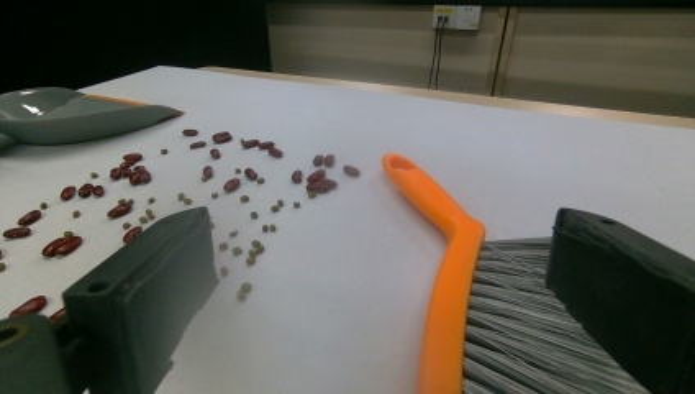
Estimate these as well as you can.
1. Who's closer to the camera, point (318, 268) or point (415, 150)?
Point (318, 268) is closer.
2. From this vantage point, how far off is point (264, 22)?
Approximately 1.318 meters.
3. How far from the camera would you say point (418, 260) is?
Somewhere near 0.198 meters.
